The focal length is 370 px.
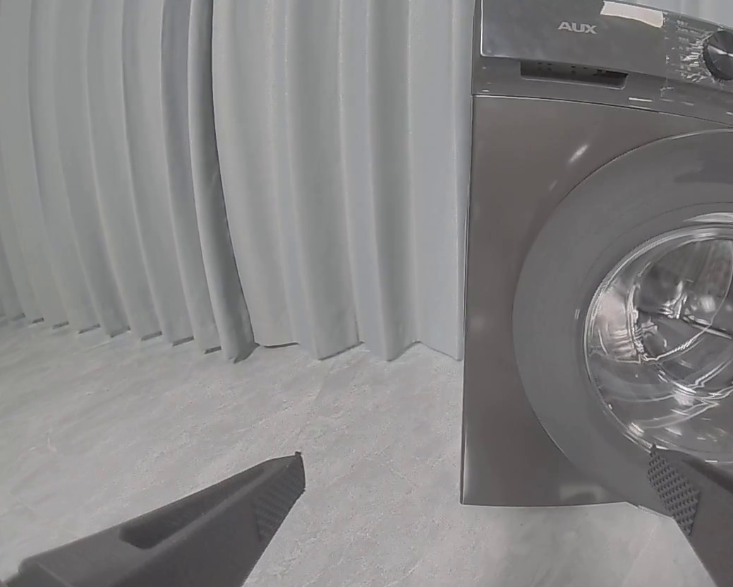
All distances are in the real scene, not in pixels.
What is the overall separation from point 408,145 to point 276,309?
2.127 feet

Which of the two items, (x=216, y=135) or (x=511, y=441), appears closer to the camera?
(x=511, y=441)

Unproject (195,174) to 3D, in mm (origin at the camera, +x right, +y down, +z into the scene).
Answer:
(-474, -310, 964)

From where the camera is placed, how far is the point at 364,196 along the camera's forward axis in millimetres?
954

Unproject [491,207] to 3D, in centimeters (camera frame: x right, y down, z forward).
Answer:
(14.2, -10.0, 40.2)

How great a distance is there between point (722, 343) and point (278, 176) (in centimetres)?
107.1

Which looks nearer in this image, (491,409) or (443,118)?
(491,409)

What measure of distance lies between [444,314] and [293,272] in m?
0.456

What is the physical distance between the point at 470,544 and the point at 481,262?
0.522 metres

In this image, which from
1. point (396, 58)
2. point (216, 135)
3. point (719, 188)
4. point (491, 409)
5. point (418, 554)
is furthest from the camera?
point (216, 135)

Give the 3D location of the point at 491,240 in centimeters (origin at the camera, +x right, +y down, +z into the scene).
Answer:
(14.7, -6.3, 41.8)

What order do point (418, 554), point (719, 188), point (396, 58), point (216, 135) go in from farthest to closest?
point (216, 135) > point (396, 58) > point (418, 554) > point (719, 188)

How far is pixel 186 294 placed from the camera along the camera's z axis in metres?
1.153

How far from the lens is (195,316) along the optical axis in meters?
1.185

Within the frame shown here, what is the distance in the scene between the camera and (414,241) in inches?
39.93

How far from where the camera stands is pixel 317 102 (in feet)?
2.954

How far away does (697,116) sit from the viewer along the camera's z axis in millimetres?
277

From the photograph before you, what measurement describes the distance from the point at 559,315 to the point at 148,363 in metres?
1.319

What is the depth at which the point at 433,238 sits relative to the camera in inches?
38.11

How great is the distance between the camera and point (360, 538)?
0.631 meters

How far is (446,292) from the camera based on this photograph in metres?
1.007

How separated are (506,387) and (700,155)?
407 mm

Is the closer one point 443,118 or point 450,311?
point 443,118
